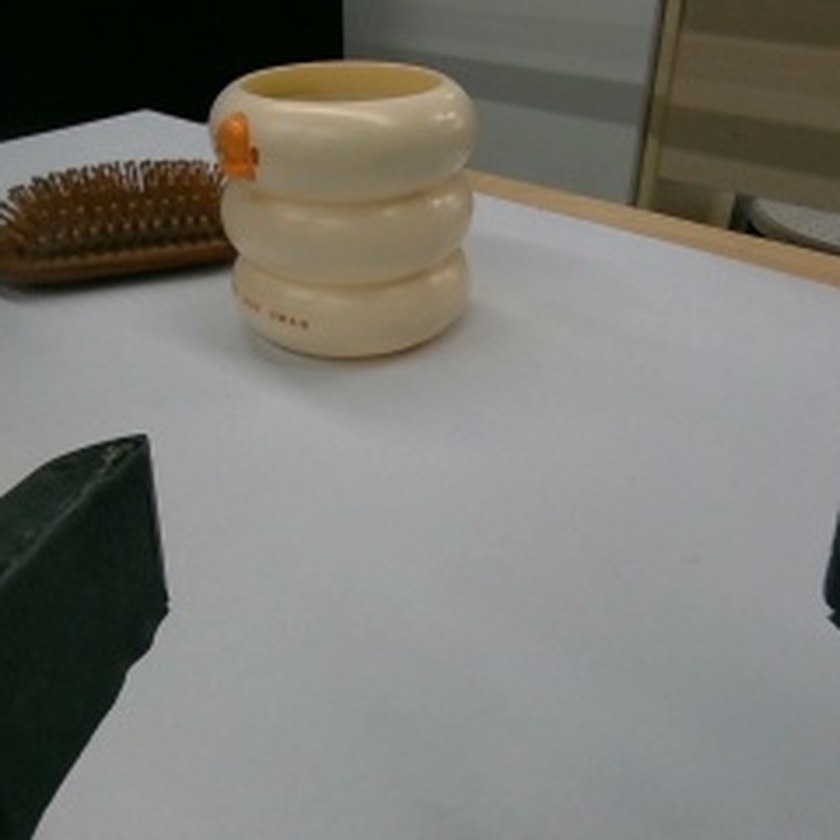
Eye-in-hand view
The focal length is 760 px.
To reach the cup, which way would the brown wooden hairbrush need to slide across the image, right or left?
right
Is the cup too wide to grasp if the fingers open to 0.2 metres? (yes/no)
No
